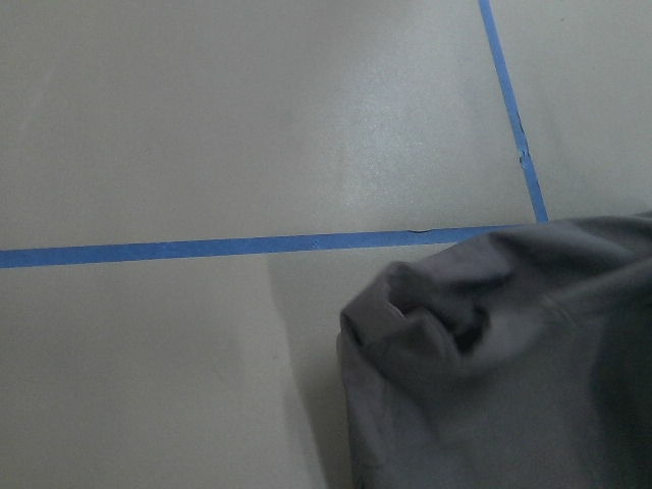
[request] Camera distance of the spot at pixel <127, 344>? Answer in a sentence.
[reply] The distance between the lens and the spot at pixel <127, 344> is 259 millimetres.
[request] Quick sanity check: the spot at pixel <488, 223> more than 510 millimetres out from the camera? Reply YES or NO.
[reply] NO
[request] Where along the depth axis is the spot at pixel <614, 431>, counting from the camera? Answer in a sentence.
[reply] The distance from the camera to the spot at pixel <614, 431> is 280 millimetres.
